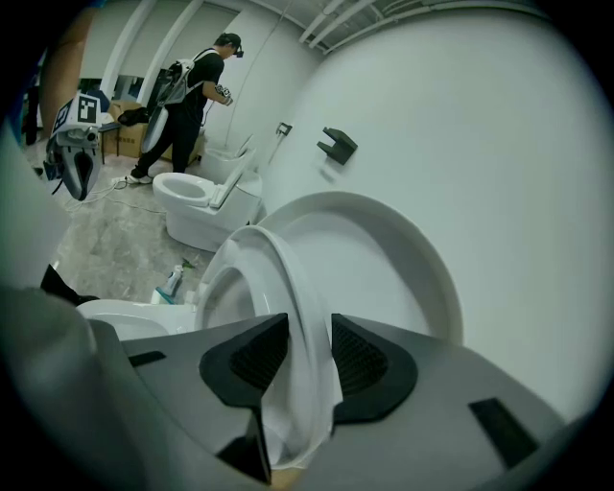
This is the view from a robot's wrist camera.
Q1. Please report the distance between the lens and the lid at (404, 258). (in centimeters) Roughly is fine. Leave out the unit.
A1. 11

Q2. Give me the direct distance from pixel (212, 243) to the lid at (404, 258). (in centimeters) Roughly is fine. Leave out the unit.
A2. 122

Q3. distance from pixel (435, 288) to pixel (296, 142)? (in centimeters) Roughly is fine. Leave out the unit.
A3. 126

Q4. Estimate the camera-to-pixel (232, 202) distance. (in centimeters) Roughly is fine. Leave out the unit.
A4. 81

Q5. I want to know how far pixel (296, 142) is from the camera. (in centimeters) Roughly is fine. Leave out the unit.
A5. 100

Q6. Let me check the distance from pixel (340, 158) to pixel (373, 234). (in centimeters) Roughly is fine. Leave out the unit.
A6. 51

